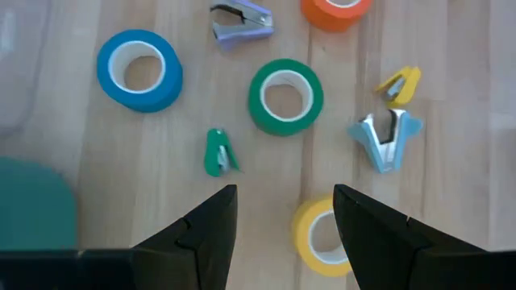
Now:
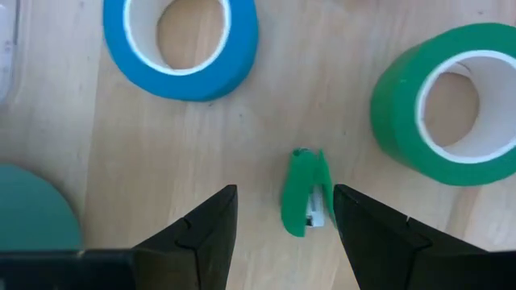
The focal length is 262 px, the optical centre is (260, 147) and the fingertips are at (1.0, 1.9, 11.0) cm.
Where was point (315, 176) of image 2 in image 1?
[219, 139]
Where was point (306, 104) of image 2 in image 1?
[213, 107]
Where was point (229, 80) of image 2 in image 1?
[167, 95]
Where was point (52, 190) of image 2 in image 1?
[58, 179]
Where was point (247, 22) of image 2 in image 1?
[175, 66]
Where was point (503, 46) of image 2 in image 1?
[294, 68]
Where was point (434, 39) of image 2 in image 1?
[263, 67]
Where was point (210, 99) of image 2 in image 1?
[158, 110]
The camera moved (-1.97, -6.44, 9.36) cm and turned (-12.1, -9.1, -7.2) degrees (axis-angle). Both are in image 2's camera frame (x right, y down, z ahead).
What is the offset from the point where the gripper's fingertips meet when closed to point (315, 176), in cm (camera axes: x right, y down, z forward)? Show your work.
Match in image 1: (219, 139)
Lens distortion: small
Without the rotation = (219, 139) rotated by (12.1, 9.1, 7.2) degrees = (265, 80)
Parallax in y = 80 - 176 = -96 px
Pixels from centre = 80 - 147 = -67 px
Depth = (focal length × move down - pixels from centre × move ahead) / parallax = (262 × (-6.44) - (-67) × 9.36) / (-96) = (-1687.28 - (-627.12)) / (-96) = -1060.16 / (-96) = 11.0 cm
Right of the camera = (x - centre x) × depth / focal length = (315 - 260) × 11.0 / 262 = 2.3 cm
Down from the camera = (y - centre y) × depth / focal length = (176 - 147) × 11.0 / 262 = 1.2 cm
Offset = (right, down, depth) - fingertips = (2.3, 1.2, 11.0) - (1.0, 1.9, 11.0) = (1.3, -0.7, 0.0) cm
Between the fingers? yes
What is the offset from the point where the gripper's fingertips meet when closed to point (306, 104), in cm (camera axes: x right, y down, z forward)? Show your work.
Match in image 1: (213, 107)
Lens distortion: small
Without the rotation = (213, 107) rotated by (12.1, 9.1, 7.2) degrees = (263, 45)
Parallax in y = 45 - 104 = -59 px
Pixels from centre = 45 - 147 = -102 px
Depth = (focal length × move down - pixels from centre × move ahead) / parallax = (262 × (-6.44) - (-102) × 9.36) / (-59) = (-1687.28 - (-954.72)) / (-59) = -732.56 / (-59) = 12.4 cm
Right of the camera = (x - centre x) × depth / focal length = (306 - 260) × 12.4 / 262 = 2.2 cm
Down from the camera = (y - centre y) × depth / focal length = (104 - 147) × 12.4 / 262 = -2.0 cm
Offset = (right, down, depth) - fingertips = (2.2, -2.0, 12.4) - (1.0, 1.9, 11.0) = (1.2, -3.9, 1.4) cm
Between the fingers? no
